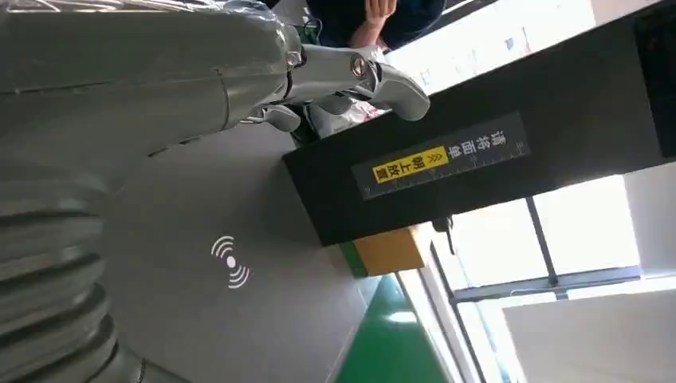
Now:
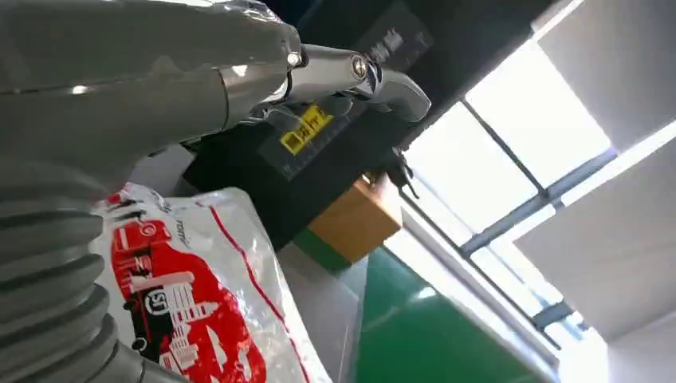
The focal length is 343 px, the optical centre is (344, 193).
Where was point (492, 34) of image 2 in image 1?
[575, 170]
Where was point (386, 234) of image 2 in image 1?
[409, 266]
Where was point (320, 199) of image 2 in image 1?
[380, 223]
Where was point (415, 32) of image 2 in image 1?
[518, 141]
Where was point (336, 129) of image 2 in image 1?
[420, 180]
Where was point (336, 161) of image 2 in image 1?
[408, 202]
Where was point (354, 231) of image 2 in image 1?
[384, 250]
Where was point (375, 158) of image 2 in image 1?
[439, 214]
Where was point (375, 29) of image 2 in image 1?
[488, 125]
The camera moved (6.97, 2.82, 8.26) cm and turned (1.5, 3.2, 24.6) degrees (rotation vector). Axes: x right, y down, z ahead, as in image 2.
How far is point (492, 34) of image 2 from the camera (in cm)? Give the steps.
In image 1: (575, 170)
Lens distortion: small
Without the rotation = (575, 170) rotated by (-1.5, -3.2, -24.6) degrees = (521, 93)
Parallax in y = 93 − 34 = 59 px
Pixels from centre = 93 − 193 = -100 px
Depth = (focal length × move down − pixels from centre × move ahead) / parallax = (343 × 2.82 − (-100) × 8.26) / 59 = (967.26 − (-826)) / 59 = 1793.26 / 59 = 30.4 cm
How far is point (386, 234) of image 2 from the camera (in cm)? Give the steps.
In image 1: (409, 266)
Lens distortion: small
Without the rotation = (409, 266) rotated by (-1.5, -3.2, -24.6) degrees = (416, 245)
Parallax in x = 416 − 386 = 30 px
Pixels from centre = 416 − 344 = 72 px
Depth = (focal length × move right − pixels from centre × move ahead) / parallax = (343 × 6.97 − 72 × 8.26) / 30 = (2390.71 − 594.72) / 30 = 1795.99 / 30 = 59.9 cm
